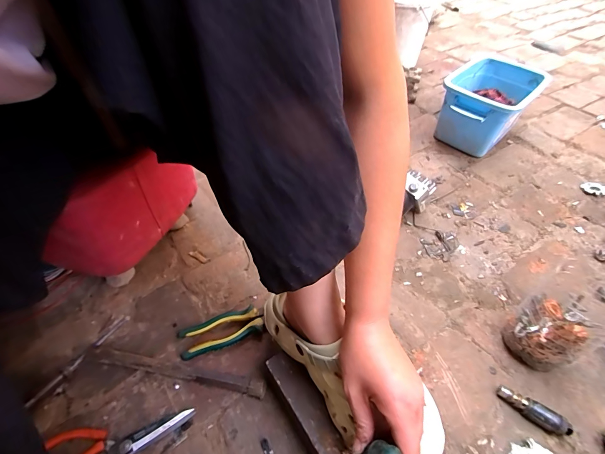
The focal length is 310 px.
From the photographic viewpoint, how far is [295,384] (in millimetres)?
399

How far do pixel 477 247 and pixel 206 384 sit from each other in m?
0.57

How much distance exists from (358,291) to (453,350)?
0.30 meters

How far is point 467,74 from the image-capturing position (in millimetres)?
906

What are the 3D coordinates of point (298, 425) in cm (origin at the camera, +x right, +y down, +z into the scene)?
(-0.6, 26.8, 42.2)

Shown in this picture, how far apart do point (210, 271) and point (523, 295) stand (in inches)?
22.32

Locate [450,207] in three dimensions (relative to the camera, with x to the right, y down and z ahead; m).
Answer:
(0.344, -0.045, 0.727)

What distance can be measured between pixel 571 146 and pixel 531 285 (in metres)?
0.59

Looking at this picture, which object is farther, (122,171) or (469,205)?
(469,205)

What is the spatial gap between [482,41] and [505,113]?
1.10 meters

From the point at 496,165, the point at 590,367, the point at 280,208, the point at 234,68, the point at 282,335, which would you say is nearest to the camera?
the point at 234,68

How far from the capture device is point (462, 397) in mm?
450

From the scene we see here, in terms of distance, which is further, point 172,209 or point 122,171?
point 172,209

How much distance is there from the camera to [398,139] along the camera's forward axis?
27.4cm

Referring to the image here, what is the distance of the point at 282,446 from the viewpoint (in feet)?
1.33

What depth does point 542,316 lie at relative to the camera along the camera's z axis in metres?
0.46

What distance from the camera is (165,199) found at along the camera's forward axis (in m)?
0.53

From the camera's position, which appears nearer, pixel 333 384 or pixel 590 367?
pixel 333 384

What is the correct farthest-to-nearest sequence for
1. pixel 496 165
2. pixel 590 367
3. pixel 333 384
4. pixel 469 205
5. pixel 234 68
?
1. pixel 496 165
2. pixel 469 205
3. pixel 590 367
4. pixel 333 384
5. pixel 234 68

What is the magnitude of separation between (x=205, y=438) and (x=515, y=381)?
1.480ft

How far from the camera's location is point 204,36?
15.5 centimetres

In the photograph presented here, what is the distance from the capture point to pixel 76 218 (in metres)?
0.40

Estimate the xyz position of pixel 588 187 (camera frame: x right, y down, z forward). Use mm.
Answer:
(707, -99, 774)
